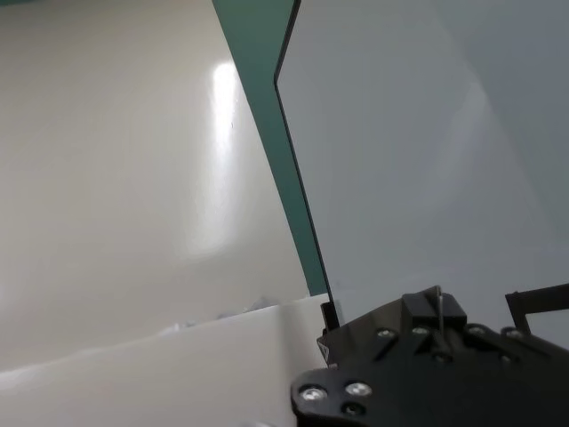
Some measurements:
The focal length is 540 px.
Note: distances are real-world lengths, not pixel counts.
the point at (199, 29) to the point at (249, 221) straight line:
2.0 ft
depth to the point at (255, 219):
4.5 ft
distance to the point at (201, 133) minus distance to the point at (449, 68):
3.3 ft
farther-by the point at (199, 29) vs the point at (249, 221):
0.7 ft
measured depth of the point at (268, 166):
4.7 ft
